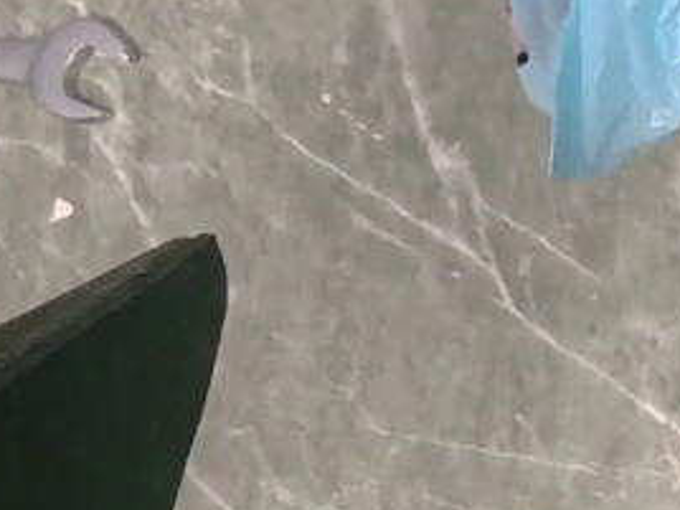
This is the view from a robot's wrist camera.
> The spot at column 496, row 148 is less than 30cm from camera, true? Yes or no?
No
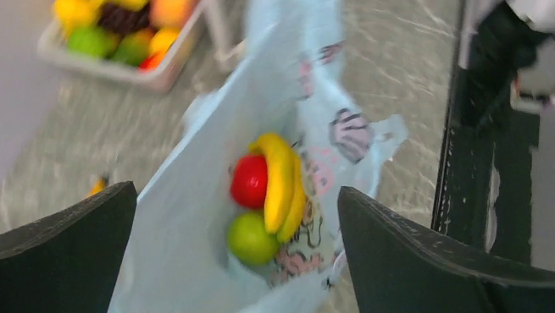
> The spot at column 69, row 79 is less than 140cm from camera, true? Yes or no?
Yes
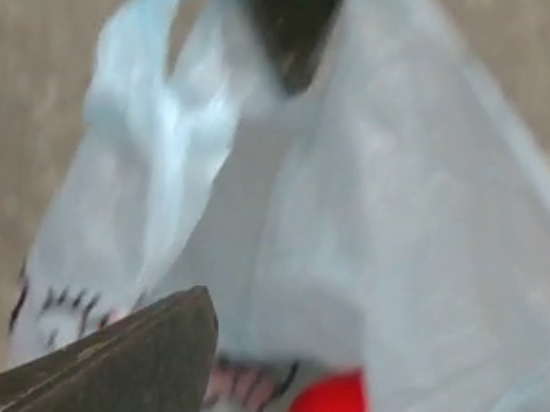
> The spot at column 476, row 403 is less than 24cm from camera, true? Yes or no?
No
